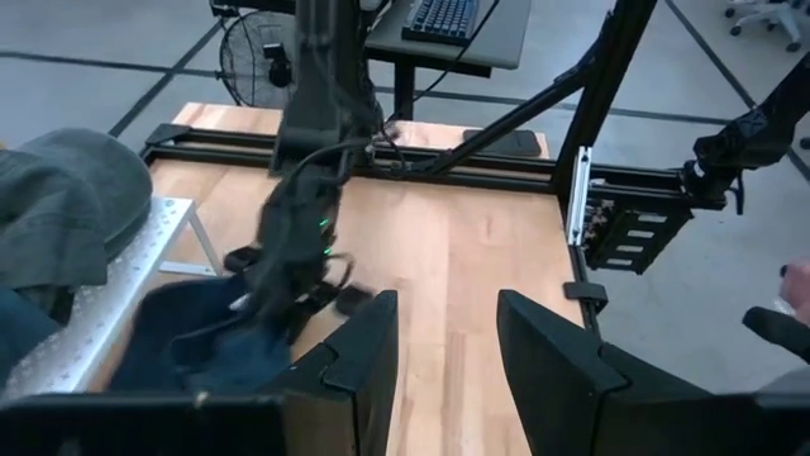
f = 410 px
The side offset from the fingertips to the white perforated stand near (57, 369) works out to 31.0cm to the left.
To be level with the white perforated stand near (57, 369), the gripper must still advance 18.7cm.
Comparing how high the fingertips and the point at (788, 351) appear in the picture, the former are higher.
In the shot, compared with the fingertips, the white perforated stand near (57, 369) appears lower.
